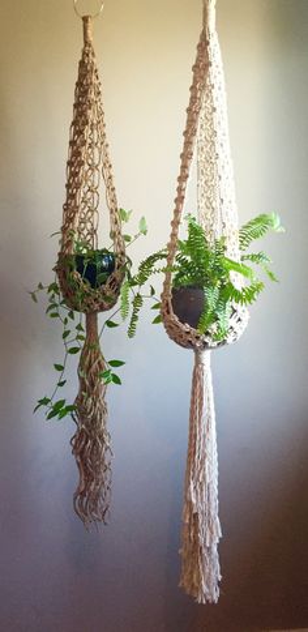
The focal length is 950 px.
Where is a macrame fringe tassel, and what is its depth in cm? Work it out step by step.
Location: (201, 492)
Opposite edges: (201, 351), (201, 602)
Size in pixels = 602 - 351 = 251 px
True size ≈ 63.0 cm
Depth = focal length · true size / size in pixels = 950 · 63.0 / 251 = 238.4 cm
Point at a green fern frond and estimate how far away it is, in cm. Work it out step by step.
Location: (259, 229)
Opposite edges: (239, 240), (278, 217)
Size in pixels = √((278 - 239)² + (240 - 217)²) = 45 px
True size ≈ 11.4 cm
Depth = focal length · true size / size in pixels = 950 · 11.4 / 45 = 240.7 cm
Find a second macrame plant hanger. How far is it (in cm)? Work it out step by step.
Location: (80, 290)
Opposite edges: (88, 16), (92, 521)
Size in pixels = √((92 - 88)² + (521 - 16)²) = 505 px
True size ≈ 128.0 cm
Depth = focal length · true size / size in pixels = 950 · 128.0 / 505 = 240.8 cm
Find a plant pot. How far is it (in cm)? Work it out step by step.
Location: (188, 304)
Opposite edges: (185, 287), (193, 328)
Size in pixels = √((193 - 185)² + (328 - 287)²) = 42 px
True size ≈ 9.9 cm
Depth = focal length · true size / size in pixels = 950 · 9.9 / 42 = 223.9 cm
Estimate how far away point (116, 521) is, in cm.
285.4
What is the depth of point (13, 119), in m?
2.644
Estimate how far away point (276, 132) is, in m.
2.741
